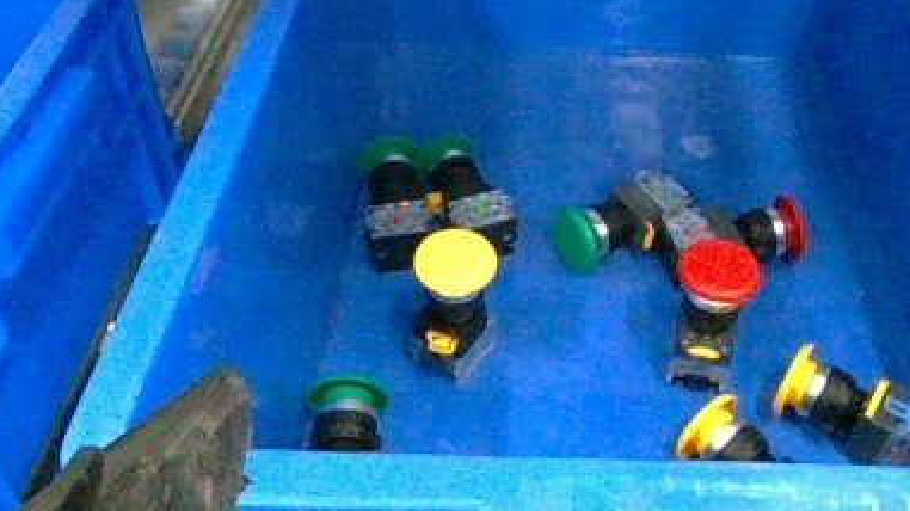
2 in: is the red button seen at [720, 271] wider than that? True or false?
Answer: false
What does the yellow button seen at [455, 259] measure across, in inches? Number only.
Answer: 1.4
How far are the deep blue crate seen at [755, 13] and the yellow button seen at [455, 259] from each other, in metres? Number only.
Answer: 0.342
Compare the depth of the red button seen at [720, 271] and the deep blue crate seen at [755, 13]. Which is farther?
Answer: deep blue crate
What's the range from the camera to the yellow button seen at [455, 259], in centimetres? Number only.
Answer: 45.3
